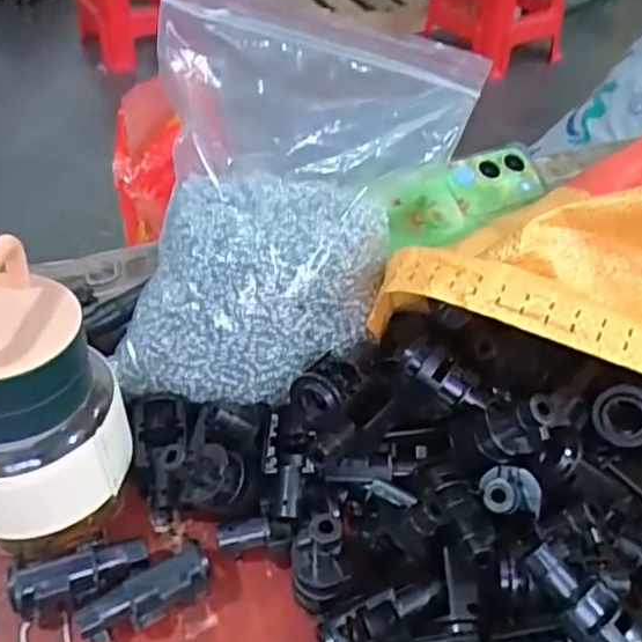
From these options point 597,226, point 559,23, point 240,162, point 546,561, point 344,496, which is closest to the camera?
point 546,561

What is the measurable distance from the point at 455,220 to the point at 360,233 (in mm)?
116

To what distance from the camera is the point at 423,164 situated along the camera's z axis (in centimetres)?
34.6

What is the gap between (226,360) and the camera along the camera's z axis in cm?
32.0

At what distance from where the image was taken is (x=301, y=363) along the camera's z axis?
0.323 m

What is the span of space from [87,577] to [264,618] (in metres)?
0.075

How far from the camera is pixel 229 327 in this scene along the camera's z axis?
12.42 inches

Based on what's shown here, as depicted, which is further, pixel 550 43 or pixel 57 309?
pixel 550 43

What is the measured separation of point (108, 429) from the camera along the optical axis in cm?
28.2

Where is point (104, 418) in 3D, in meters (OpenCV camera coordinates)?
(-0.088, 0.040, 0.279)

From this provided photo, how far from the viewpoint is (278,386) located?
327 millimetres

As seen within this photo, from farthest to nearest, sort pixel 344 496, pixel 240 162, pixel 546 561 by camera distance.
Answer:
pixel 240 162, pixel 344 496, pixel 546 561

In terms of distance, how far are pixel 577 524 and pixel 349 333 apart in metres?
0.131

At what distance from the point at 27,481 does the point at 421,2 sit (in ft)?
8.865

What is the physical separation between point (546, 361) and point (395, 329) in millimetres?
80

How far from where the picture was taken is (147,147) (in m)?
0.678

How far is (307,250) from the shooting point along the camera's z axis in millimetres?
311

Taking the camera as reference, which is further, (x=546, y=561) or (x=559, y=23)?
(x=559, y=23)

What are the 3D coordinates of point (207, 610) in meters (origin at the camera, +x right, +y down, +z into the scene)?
(-0.048, 0.123, 0.292)

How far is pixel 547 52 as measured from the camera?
206.6 cm

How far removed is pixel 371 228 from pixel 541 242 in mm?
86

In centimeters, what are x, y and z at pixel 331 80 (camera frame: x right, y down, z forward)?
(0.5, -12.0, 33.4)

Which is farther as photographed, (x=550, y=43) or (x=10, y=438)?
(x=550, y=43)
